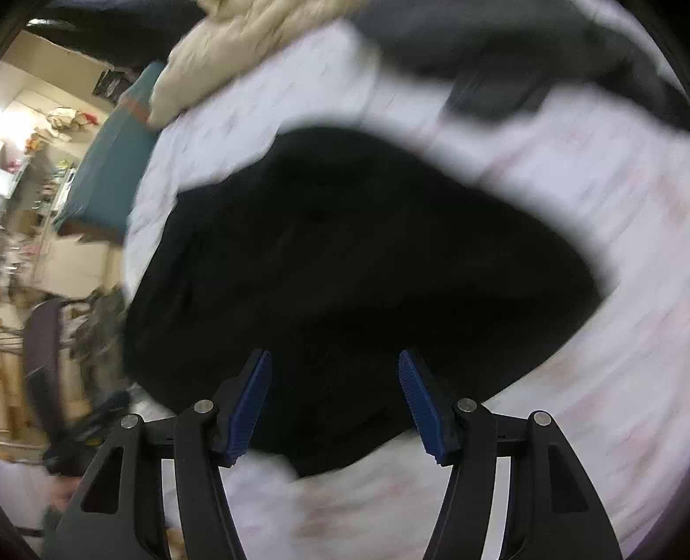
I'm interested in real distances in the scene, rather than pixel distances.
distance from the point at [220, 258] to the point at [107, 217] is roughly 39.8 cm
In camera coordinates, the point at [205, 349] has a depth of 26.4 cm.
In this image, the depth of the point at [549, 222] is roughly 16.9 cm.
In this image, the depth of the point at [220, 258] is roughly 28.2 cm.
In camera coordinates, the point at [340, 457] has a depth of 19.6 cm.
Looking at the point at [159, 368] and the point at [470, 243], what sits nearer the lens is the point at [470, 243].
